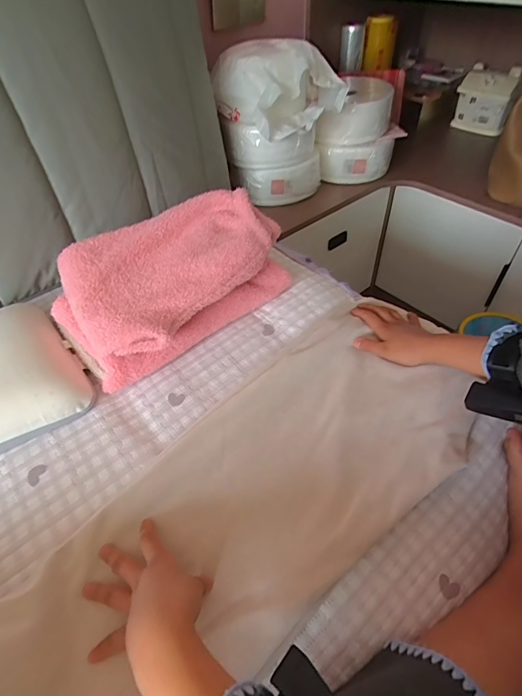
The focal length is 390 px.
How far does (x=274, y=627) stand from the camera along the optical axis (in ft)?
1.234

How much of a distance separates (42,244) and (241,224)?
36.6 cm

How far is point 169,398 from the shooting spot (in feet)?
1.882

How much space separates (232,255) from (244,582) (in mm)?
429

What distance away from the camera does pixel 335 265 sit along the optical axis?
55.70 inches

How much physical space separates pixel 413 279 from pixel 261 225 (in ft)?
3.047

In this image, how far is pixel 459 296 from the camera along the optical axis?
4.272ft

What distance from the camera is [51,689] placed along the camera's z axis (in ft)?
1.107

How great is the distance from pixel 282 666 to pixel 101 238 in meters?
0.598

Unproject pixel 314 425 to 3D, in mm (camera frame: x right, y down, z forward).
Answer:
(71, 103, 518)

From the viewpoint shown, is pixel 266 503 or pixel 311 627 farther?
pixel 266 503

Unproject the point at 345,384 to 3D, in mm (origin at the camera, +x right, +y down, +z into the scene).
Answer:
(122, 52, 559)

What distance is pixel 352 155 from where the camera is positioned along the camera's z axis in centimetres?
108.1

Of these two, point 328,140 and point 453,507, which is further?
point 328,140

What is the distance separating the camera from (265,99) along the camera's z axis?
884mm

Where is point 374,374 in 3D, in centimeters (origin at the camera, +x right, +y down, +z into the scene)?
(16.8, 3.9, 57.6)

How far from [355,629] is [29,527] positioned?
0.385m

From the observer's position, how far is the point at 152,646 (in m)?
0.286

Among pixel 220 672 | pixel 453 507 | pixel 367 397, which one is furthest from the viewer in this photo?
pixel 367 397

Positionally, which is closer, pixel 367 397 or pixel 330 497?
pixel 330 497

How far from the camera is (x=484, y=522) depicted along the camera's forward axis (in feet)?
1.542

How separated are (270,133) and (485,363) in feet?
2.441

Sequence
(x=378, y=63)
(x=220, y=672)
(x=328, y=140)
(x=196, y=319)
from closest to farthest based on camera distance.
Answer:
(x=220, y=672) → (x=196, y=319) → (x=328, y=140) → (x=378, y=63)
